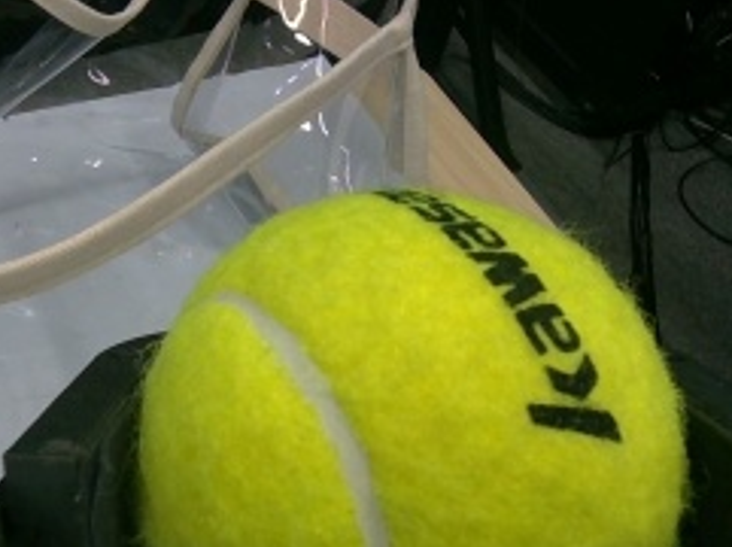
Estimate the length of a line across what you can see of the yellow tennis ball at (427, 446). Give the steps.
Actual span ≈ 5.8 cm
Edge pixels: (141, 446), (684, 446)
Span in the image = 684 - 141 = 543 px
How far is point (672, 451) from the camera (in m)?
0.066
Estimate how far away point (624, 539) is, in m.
0.060
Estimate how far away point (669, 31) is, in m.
1.359
